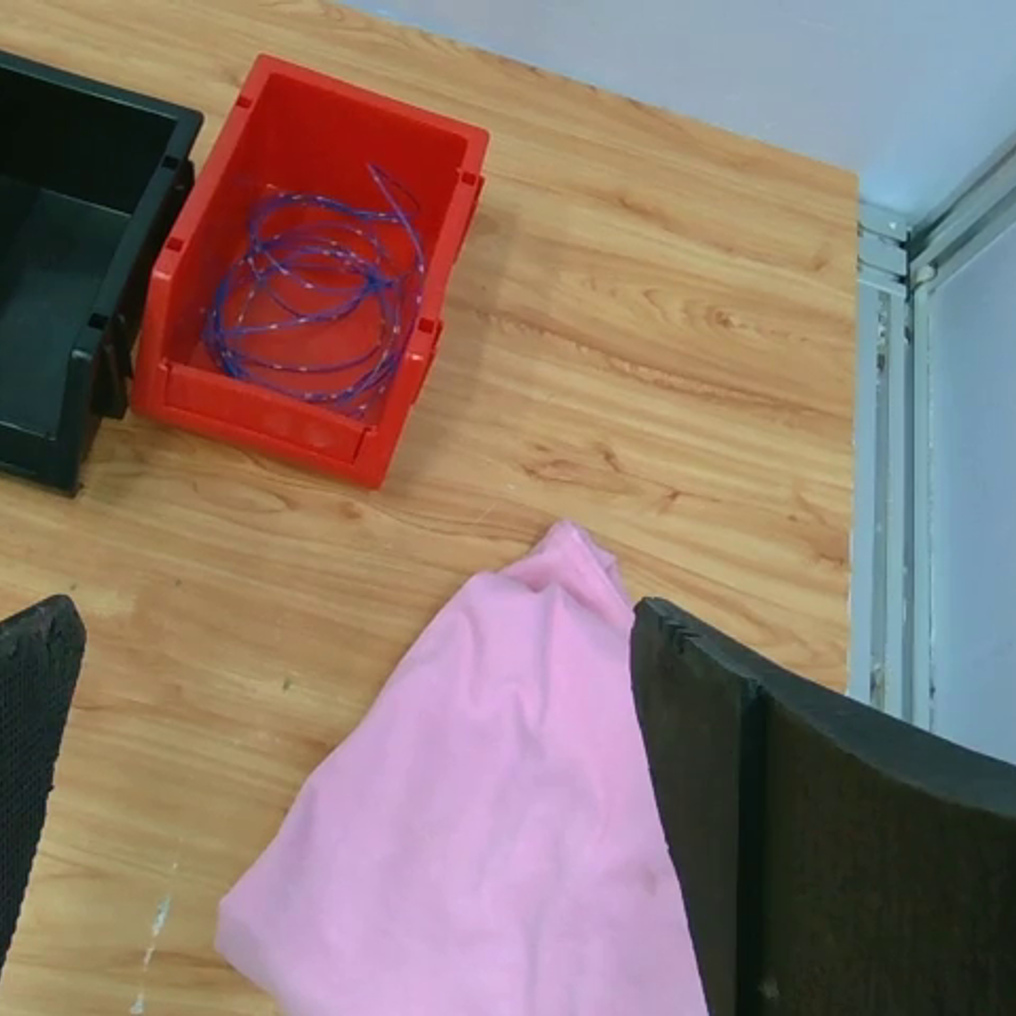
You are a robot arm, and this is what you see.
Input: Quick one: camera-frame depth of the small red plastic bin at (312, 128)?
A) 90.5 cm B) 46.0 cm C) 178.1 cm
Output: B
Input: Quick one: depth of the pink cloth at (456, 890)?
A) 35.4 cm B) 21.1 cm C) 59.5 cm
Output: A
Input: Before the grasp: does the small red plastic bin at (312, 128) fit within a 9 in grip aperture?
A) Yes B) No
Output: A
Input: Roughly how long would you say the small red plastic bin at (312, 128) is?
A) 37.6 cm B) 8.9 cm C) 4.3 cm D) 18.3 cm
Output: D
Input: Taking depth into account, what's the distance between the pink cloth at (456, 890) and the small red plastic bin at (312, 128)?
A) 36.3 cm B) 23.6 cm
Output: A
